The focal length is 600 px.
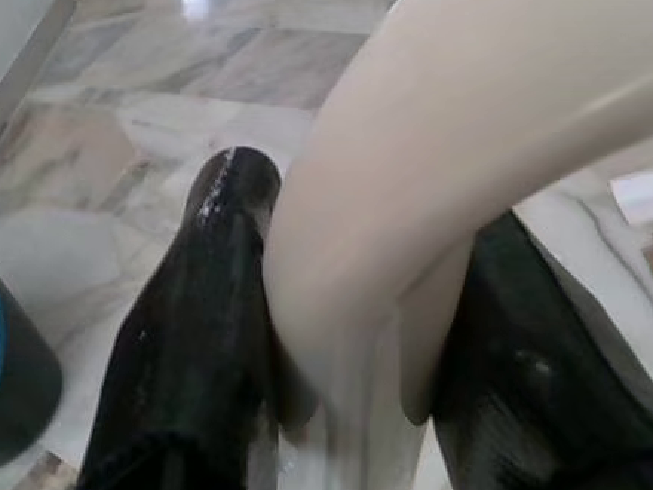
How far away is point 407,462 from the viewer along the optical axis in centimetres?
8.9

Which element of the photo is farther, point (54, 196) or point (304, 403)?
point (54, 196)

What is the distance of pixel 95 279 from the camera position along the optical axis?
1.02 meters

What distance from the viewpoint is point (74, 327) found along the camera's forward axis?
3.153ft

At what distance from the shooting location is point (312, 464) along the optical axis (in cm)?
7.9

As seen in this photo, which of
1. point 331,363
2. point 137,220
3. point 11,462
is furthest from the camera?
point 137,220

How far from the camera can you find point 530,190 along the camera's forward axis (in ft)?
0.24

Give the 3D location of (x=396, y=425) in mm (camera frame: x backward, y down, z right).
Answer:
(-76, 22, 8)

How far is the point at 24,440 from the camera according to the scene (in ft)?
2.73

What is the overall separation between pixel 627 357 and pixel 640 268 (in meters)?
0.90

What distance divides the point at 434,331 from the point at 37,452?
3.054 ft

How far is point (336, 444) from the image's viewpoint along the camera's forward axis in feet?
0.25

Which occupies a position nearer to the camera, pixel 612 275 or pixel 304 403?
pixel 304 403

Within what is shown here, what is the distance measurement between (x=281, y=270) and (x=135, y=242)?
1.05 meters

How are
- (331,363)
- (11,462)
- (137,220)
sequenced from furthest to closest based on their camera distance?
(137,220), (11,462), (331,363)

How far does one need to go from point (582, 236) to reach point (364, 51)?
0.94 metres

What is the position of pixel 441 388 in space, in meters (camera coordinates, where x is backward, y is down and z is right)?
(-0.078, 0.018, 0.014)

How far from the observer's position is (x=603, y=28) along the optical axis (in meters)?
0.07

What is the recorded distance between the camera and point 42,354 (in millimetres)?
841

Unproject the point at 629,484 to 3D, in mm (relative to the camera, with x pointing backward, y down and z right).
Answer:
(-79, 29, 37)

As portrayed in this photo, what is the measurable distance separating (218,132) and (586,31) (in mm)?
1204

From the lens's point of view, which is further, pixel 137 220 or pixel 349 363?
pixel 137 220
